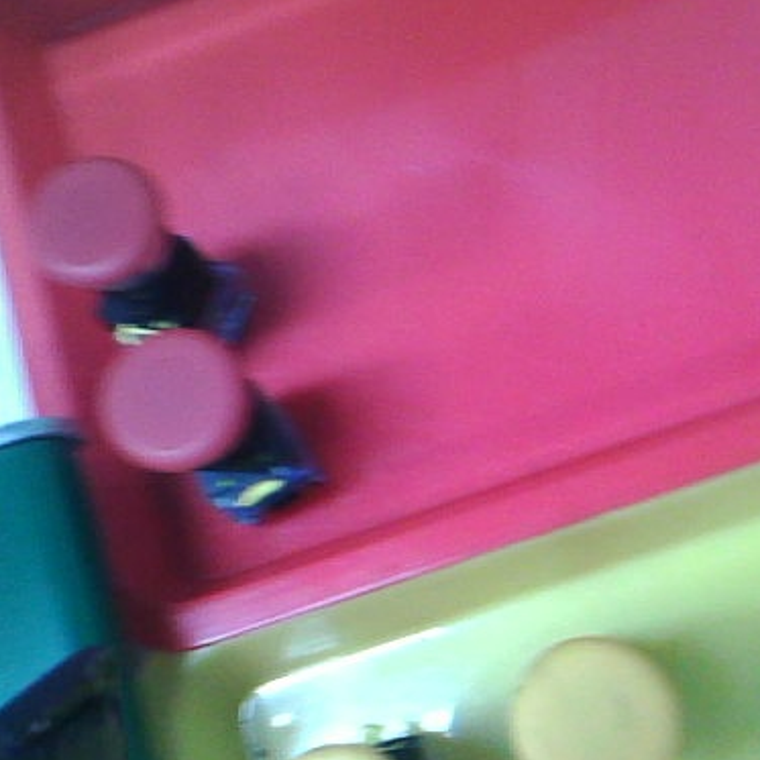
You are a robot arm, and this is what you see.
Question: How far does the shallow red plastic tray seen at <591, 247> sit from the gripper fingertips? Reply in plain English.
Answer: 24.5 centimetres, roughly.

Question: Does the cap seen at <176, 400> lie left or right of the jaws? Reply in plain English.
Answer: Easy: left.

Question: In the direction the gripper is pointing, how far off is the cap seen at <176, 400>? Reply in plain English.
Answer: Looks like 14.5 centimetres.

